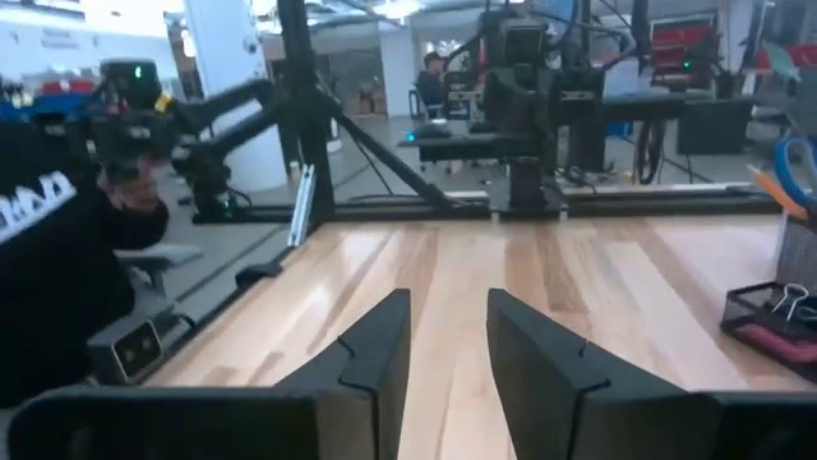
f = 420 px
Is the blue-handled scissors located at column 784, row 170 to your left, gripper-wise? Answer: no
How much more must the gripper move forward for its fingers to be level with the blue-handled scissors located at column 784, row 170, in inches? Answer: 9.9 inches
